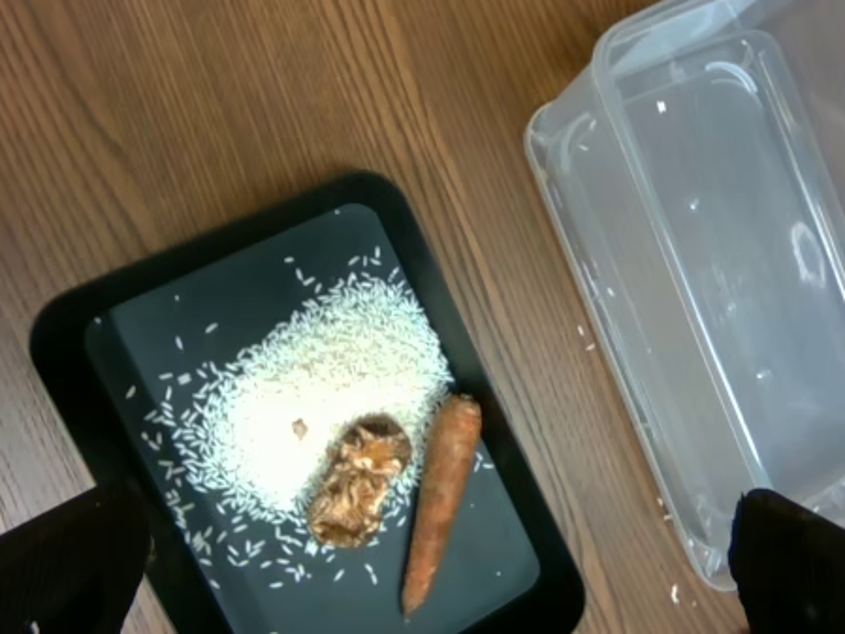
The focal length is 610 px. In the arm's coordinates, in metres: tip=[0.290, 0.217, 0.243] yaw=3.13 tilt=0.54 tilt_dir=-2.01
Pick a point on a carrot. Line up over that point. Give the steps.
Carrot: at (454, 433)
Going straight down, the gripper lands at: (331, 374)
Gap right in the image ≈ 0.064 m
Gap up in the image ≈ -0.031 m
Image right, in the arm's axes = (cos(yaw), sin(yaw)) = (cos(3.13), sin(3.13)) = (-1.000, 0.012)
Image up, in the arm's axes = (-sin(yaw), cos(yaw)) = (-0.012, -1.000)
Move = gap right × image right + gap up × image up = 0.064 × (-1.000, 0.012) + (-0.031) × (-0.012, -1.000) = (-0.064, 0.032) m
Target = tip + move = (0.290, 0.217) + (-0.064, 0.032) = (0.226, 0.249) m
Distance to move = √((-0.064)² + 0.032²) = 0.072 m
Lined up already (within 0.02 m)? 0.072 ≥ 0.02, so no
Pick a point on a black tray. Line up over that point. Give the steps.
Black tray: at (121, 330)
Going straight down, the gripper lands at: (331, 374)
Gap right in the image ≈ -0.106 m
Gap up in the image ≈ 0.023 m
Image right, in the arm's axes = (cos(yaw), sin(yaw)) = (cos(3.13), sin(3.13)) = (-1.000, 0.012)
Image up, in the arm's axes = (-sin(yaw), cos(yaw)) = (-0.012, -1.000)
Move = gap right × image right + gap up × image up = -0.106 × (-1.000, 0.012) + 0.023 × (-0.012, -1.000) = (0.106, -0.024) m
Target = tip + move = (0.290, 0.217) + (0.106, -0.024) = (0.396, 0.193) m
Distance to move = √(0.106² + (-0.024)²) = 0.109 m
Lined up already (within 0.02 m)? 0.109 ≥ 0.02, so no
